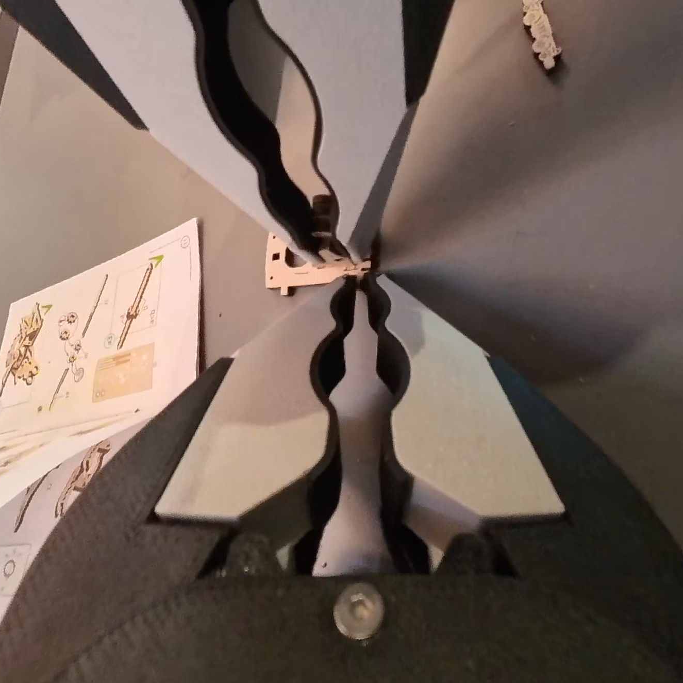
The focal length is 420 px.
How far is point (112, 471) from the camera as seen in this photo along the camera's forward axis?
0.240ft

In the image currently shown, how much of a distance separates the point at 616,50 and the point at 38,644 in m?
0.191

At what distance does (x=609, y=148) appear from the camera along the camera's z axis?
0.120 m

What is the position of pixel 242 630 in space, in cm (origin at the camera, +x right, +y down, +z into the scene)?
(-1.1, 3.3, 5.0)

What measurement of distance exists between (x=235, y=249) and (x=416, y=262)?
89 mm

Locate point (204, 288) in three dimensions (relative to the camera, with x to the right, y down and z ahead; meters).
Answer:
(-0.063, -0.026, 0.197)

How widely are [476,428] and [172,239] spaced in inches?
7.42

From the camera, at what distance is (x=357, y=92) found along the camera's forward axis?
82 mm

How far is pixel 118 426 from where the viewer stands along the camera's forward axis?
0.577 ft

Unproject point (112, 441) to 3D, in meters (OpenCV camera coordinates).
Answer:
(-0.104, 0.045, 0.200)

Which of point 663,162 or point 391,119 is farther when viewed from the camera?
point 663,162

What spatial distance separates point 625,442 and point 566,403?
17 mm

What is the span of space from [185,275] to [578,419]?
176 mm

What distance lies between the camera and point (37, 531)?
0.187m

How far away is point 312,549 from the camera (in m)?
0.147

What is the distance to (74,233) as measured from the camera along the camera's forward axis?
0.858 ft

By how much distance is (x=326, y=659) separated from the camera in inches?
1.86

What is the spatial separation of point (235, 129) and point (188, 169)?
0.467 ft

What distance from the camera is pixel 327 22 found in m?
0.071
